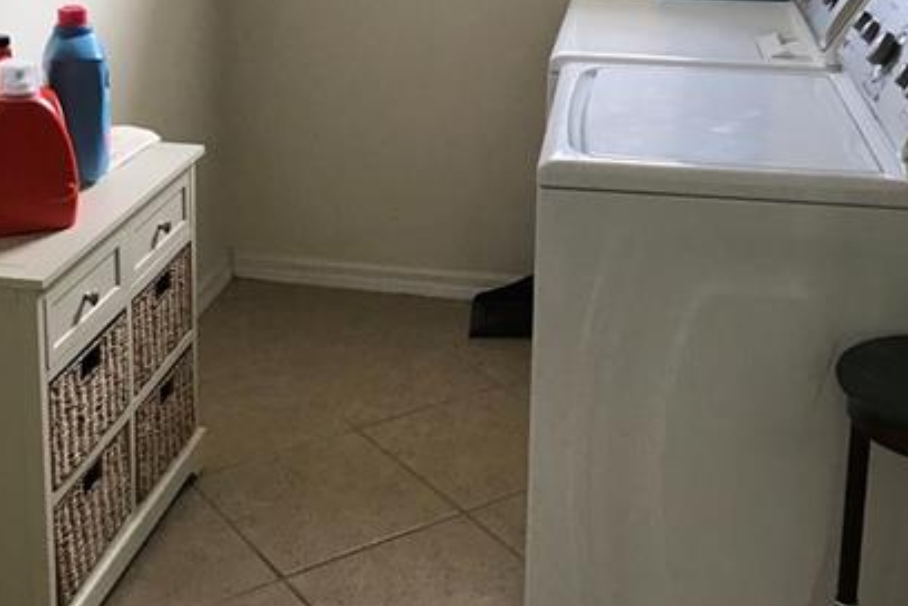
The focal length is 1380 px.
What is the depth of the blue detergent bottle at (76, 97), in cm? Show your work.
Edge pixels: (57, 13), (108, 168)
Physical size ≈ 29.9 cm
Size in the image = √((108 − 57)² + (168 − 13)²) = 163 px
Depth = focal length × physical size / size in the image = 1380 × 29.9 / 163 = 253.1 cm
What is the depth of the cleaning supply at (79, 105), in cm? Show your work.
Edge pixels: (56, 14), (108, 169)
Physical size ≈ 29.8 cm
Size in the image = √((108 − 56)² + (169 − 14)²) = 163 px
Depth = focal length × physical size / size in the image = 1380 × 29.8 / 163 = 252.3 cm
